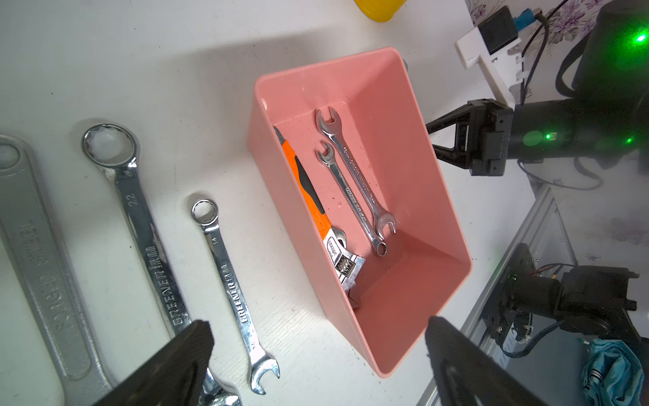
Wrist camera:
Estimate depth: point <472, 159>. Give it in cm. 27.3 cm.
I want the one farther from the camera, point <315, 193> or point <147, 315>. Point <315, 193>.
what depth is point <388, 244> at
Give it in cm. 29.9 cm.
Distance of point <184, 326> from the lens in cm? 18.5 cm.
